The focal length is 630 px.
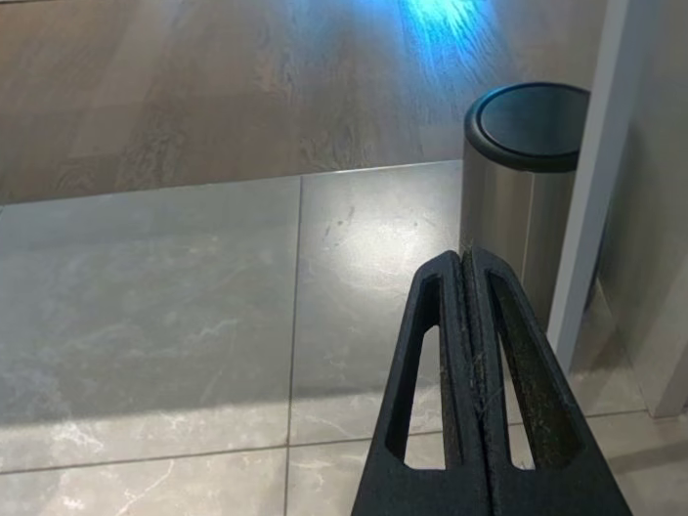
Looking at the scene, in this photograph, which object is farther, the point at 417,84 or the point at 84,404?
the point at 417,84

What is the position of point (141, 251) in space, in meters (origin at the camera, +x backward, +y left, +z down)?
(-1.158, 0.360, -0.008)

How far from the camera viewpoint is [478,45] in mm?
1538

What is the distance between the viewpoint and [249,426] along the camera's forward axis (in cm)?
88.1

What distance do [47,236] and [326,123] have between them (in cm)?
59.1

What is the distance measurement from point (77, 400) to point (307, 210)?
49.7 centimetres

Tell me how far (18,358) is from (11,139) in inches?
26.45

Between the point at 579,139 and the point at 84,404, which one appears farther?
the point at 84,404

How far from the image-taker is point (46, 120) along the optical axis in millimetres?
1537

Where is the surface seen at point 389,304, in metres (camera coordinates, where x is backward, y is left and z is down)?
(-1.001, -0.073, 0.076)

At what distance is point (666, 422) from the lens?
791 millimetres

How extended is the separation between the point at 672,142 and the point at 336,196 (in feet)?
2.121

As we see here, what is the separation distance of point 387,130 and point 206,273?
1.628 ft

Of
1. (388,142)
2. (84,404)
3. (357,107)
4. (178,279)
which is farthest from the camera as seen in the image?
(357,107)

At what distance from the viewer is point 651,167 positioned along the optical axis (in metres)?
0.741

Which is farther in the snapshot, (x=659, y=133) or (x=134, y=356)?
(x=134, y=356)

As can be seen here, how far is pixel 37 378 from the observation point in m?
0.991

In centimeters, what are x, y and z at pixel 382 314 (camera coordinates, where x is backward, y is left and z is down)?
(-98.9, -6.1, 9.1)

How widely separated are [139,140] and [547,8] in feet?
3.557

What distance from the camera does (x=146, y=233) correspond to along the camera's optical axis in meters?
1.191

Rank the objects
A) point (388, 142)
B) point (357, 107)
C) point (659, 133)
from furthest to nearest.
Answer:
point (357, 107)
point (388, 142)
point (659, 133)

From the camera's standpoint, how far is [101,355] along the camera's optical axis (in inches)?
39.53

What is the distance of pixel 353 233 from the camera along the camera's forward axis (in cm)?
112.4
